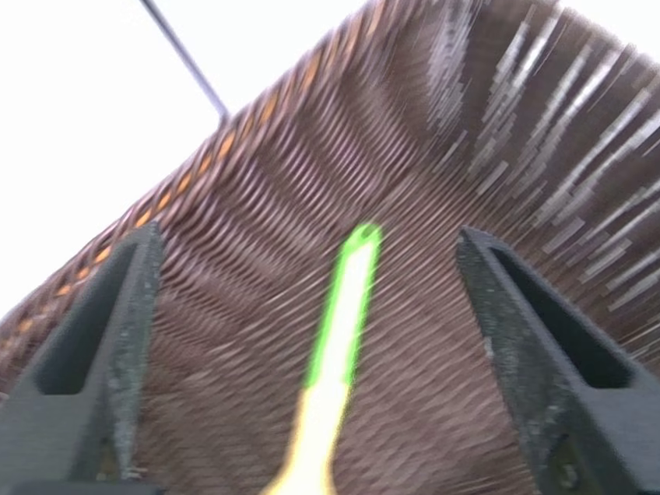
Estimate how far from the lens the green pen at column 345, row 310 is. Report lengths in centimeters.
Answer:
26.2
Range to the spot at column 8, row 276 in centimeters?
Answer:
31.2
What is the distance between the camera and the spot at column 10, row 89 in centimeters?
Answer:
36.0
In this photo, does the spot at column 267, row 437 lie less than 50 centimetres from the point the shot was taken from? (Y/N)
Answer:
Y
If I'm looking through this camera, how far away is the dark brown basket at column 472, row 130 in centimeters?
Answer:
23.4
What is the depth value of the spot at column 501, row 177 in centimeters?
Answer:
24.0
Let me know the depth of the spot at column 82, row 332. Report lengths in centimeters.
Answer:
8.6
